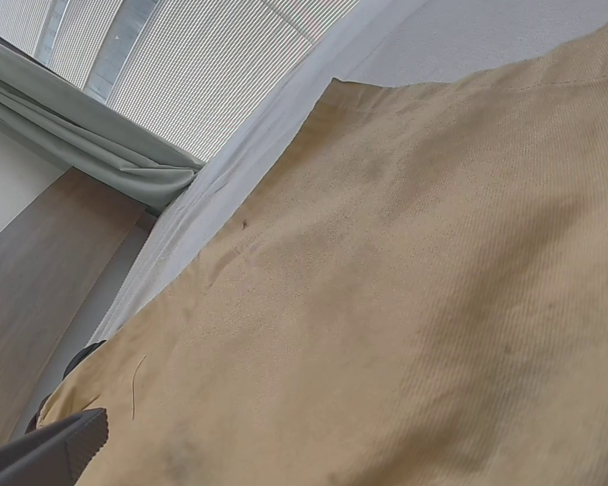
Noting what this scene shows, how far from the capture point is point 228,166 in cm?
56.0

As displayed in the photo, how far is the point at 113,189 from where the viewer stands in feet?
3.79

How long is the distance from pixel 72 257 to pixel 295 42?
1086 millimetres

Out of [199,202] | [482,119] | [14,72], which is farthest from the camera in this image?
[14,72]

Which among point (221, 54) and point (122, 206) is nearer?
point (221, 54)

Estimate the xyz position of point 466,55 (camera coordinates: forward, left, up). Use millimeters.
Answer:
(146, -93, 102)

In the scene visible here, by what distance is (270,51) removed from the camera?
0.95 meters

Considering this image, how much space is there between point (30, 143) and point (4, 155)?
127 mm

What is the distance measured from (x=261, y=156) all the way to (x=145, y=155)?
91.4cm

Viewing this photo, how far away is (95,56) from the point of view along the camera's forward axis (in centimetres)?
91.3

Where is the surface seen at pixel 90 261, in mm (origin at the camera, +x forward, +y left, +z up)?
(916, 762, -58)

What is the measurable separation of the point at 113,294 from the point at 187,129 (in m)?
0.71

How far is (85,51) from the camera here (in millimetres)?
896

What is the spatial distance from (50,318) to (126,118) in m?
0.77

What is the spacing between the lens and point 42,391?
588 mm

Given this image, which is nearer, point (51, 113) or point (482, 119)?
point (482, 119)

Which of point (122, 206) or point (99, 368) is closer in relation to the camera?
point (99, 368)

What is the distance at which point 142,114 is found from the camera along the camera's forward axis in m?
1.08

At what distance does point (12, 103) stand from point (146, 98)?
56.8 cm

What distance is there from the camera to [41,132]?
35.01 inches

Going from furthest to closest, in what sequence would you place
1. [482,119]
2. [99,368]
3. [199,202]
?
[199,202] → [99,368] → [482,119]

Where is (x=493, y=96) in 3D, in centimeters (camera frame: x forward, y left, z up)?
(10.1, -7.2, 5.4)

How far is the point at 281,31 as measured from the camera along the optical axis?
91.7 centimetres
